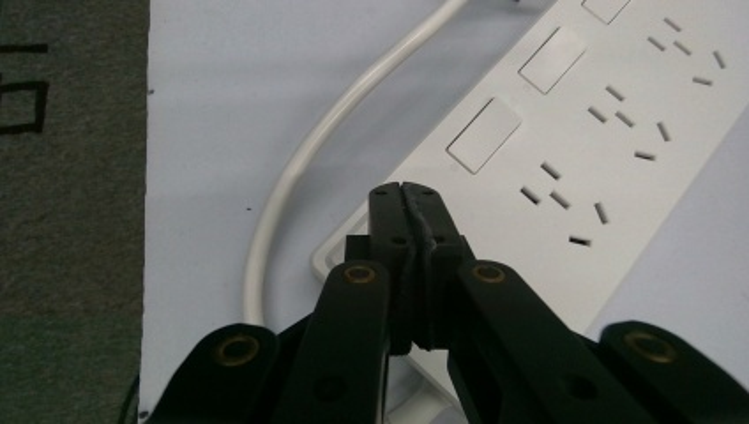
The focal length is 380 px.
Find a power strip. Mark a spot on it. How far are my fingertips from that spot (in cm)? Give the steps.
Where the fingertips would meet: at (408, 218), depth ≈ 11.2 cm
Power strip: at (562, 158), depth ≈ 14.0 cm
Ahead = object depth - fingertip depth = 14.0 - 11.2 = 2.8 cm
Right of the fingertips ≈ 5.9 cm
Down from the fingertips ≈ -2.2 cm
Distance = sqrt(ahead^2 + right^2 + down^2) = sqrt(2.8^2 + 5.9^2 + (-2.2)^2) = 6.9 cm
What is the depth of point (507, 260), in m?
0.131
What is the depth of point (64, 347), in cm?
71.3
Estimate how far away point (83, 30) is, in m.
0.846
